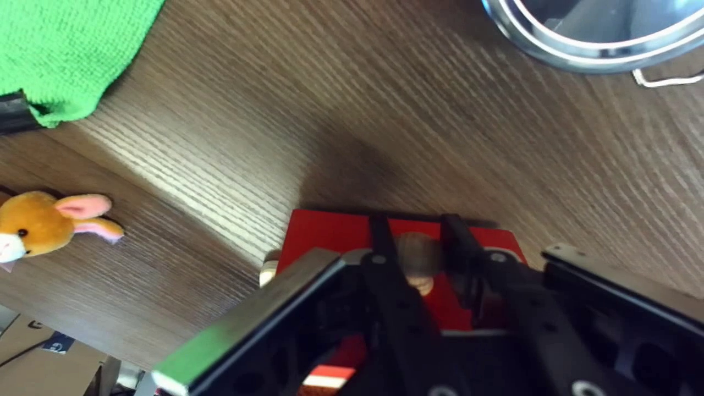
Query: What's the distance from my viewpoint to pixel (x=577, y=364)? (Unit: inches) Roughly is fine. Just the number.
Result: 3
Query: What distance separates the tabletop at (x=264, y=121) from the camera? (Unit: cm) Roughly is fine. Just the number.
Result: 20
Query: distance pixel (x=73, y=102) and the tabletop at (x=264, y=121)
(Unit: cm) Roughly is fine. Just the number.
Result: 9
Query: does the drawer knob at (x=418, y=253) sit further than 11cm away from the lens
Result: yes
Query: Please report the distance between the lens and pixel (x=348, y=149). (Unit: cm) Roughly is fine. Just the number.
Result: 20
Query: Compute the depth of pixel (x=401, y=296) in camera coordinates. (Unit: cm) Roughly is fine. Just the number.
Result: 10
